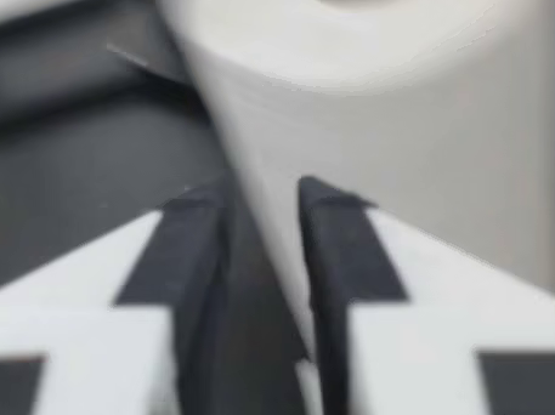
Operator: distance from camera to the roll @ (384,55), in meters?
Robot: 0.266 m
